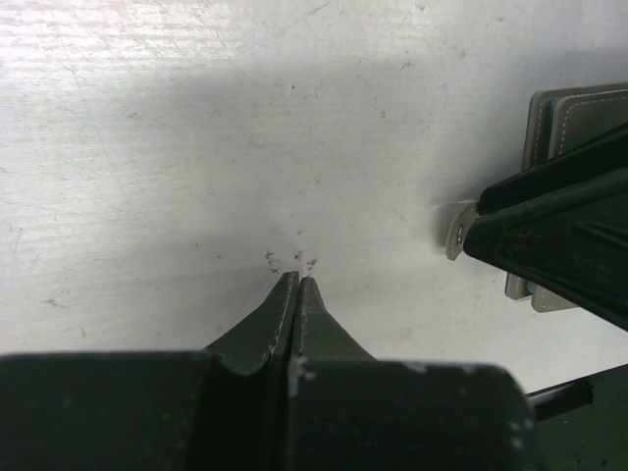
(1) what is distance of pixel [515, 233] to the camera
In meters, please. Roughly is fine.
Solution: 0.13
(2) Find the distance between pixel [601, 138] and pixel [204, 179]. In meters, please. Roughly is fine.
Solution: 0.15
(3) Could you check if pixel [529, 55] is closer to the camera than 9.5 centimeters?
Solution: no
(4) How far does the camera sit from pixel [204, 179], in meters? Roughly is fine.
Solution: 0.14
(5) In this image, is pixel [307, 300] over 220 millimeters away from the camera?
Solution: no
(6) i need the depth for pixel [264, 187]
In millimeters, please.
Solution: 144
